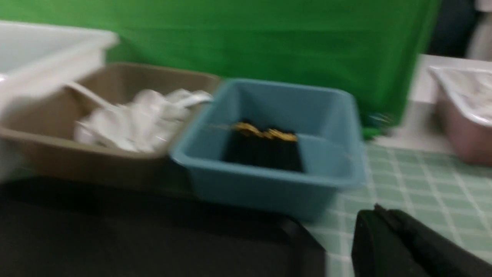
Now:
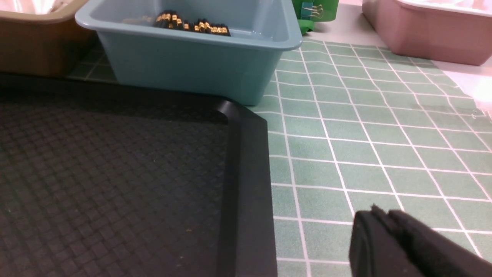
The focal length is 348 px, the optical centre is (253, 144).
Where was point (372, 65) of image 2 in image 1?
[439, 177]
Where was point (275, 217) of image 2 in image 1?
out of view
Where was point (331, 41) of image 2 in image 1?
[398, 147]
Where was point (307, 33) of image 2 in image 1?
[374, 138]
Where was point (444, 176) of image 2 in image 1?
out of view
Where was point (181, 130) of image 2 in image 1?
[251, 252]
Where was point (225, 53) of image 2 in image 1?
[293, 186]
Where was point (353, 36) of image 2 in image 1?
[420, 141]
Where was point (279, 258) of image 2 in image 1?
out of view
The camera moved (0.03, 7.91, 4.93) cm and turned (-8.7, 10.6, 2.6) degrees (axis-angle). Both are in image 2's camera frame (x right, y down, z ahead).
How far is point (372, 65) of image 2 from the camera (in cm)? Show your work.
Match in image 1: (439, 177)
Lens distortion: small
With the camera's turn undone = (439, 177) rotated by (8.7, -10.6, -2.6) degrees = (363, 117)
Parallax in y = 117 − 65 = 52 px
Pixels from centre = 117 − 144 = -27 px
Depth = (focal length × move down − pixels from centre × move ahead) / parallax = (348 × 7.91 − (-27) × 4.93) / 52 = (2752.68 − (-133.11)) / 52 = 2885.79 / 52 = 55.5 cm
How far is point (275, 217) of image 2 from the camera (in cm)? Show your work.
Match in image 1: out of view, so can't triangulate
Depth by eye ≈ 28.4 cm
